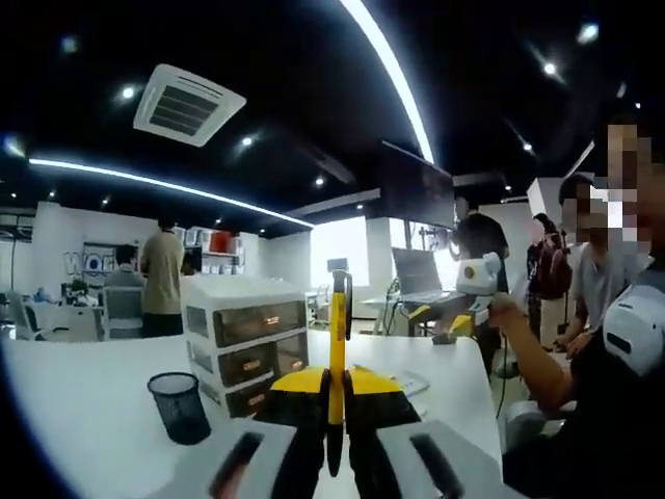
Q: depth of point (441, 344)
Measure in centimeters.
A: Approximately 67 cm.
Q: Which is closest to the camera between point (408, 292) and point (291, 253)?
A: That would be point (408, 292).
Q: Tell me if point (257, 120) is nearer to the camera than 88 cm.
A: No
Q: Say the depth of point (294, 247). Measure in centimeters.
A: I'd say 583 cm.
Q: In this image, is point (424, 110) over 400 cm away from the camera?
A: No
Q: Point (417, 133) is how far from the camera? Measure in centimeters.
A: It's 191 cm away.
